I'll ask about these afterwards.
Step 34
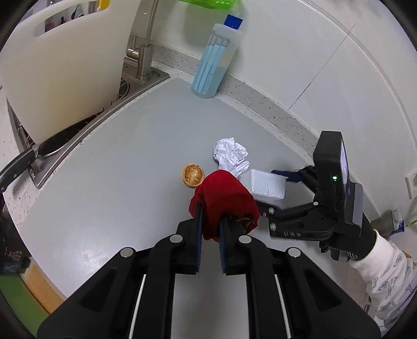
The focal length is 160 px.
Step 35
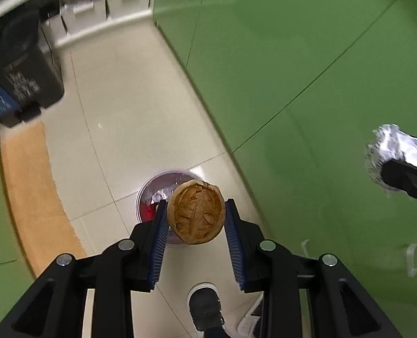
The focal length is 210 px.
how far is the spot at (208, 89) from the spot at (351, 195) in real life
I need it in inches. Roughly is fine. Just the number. 23
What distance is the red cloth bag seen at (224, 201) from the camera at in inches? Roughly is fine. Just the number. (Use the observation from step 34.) 4
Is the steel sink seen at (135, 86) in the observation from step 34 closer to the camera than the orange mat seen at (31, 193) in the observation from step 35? yes
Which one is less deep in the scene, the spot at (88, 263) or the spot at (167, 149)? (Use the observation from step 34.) spot at (88, 263)
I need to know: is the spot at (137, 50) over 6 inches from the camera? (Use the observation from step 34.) yes
